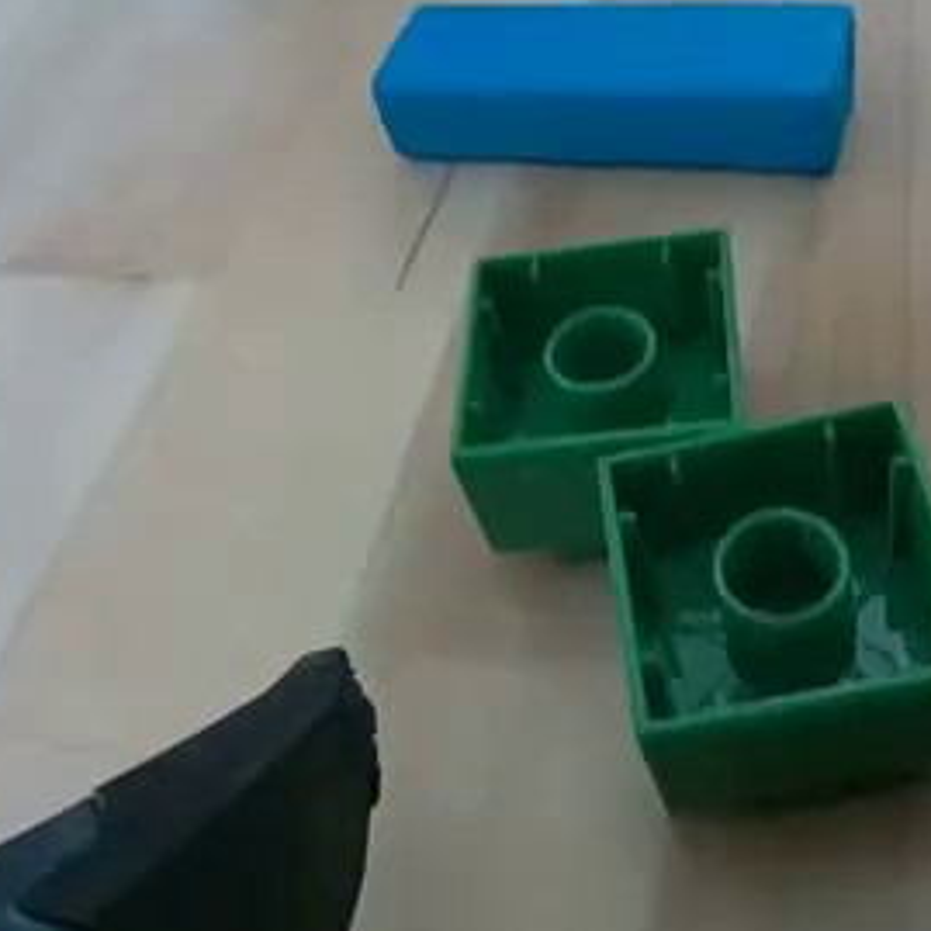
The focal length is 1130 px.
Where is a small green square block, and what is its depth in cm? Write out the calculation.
Location: (811, 666)
Edge pixels: (763, 430), (834, 790)
Span in pixels = √((834 − 763)² + (790 − 430)²) = 367 px
True span ≈ 3.6 cm
Distance = focal length × true span / span in pixels = 1130 × 3.6 / 367 = 11.1 cm
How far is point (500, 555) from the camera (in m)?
0.140
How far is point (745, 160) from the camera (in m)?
0.172
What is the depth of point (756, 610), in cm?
10.3
